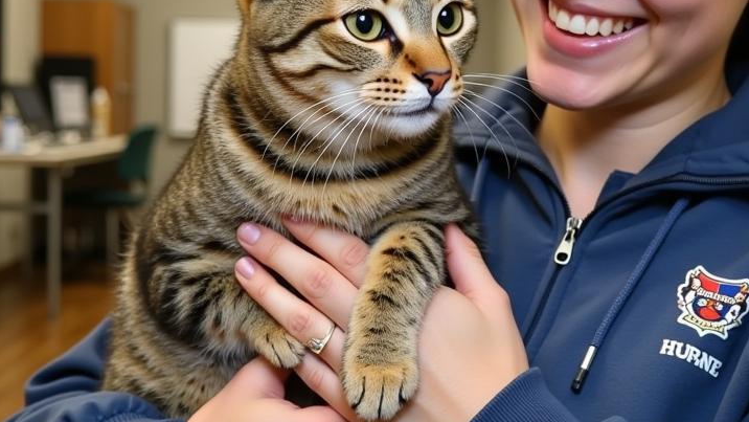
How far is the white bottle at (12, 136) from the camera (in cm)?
553.9
